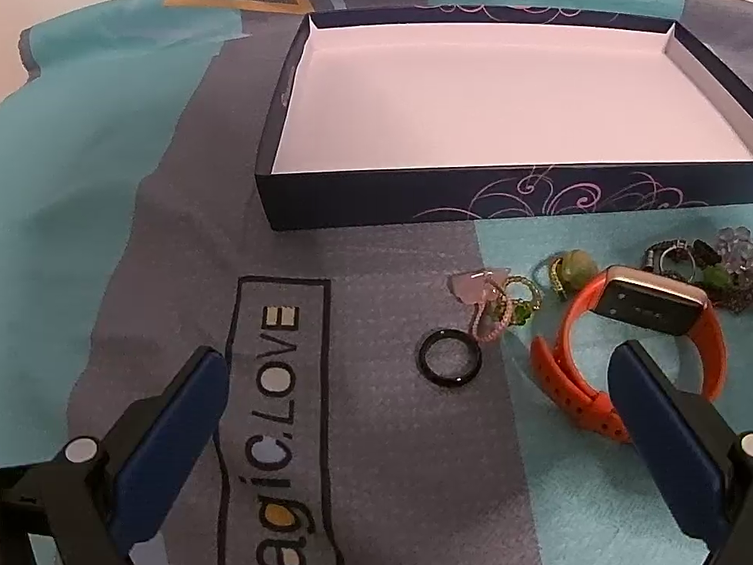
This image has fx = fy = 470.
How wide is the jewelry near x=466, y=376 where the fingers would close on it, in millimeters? about 23 millimeters
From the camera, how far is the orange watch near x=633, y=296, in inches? about 6.3 inches
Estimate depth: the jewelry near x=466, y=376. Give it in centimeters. about 15.7 centimeters
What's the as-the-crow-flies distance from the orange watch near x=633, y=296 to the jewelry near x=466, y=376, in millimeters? about 68 millimeters
